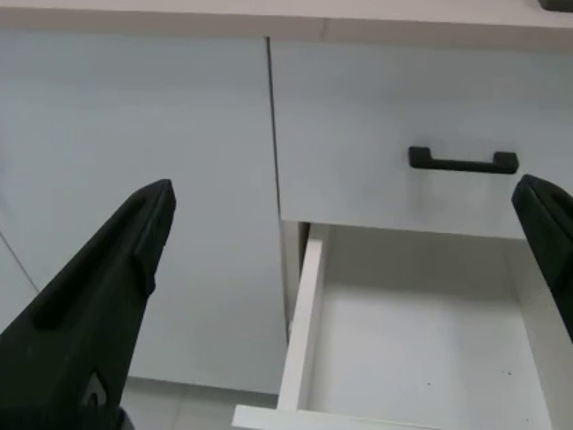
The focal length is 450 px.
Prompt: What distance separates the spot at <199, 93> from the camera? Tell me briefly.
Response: Its depth is about 44.2cm.

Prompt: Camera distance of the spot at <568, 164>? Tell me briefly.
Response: Depth: 42.9cm.

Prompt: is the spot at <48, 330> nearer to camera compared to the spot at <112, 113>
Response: Yes

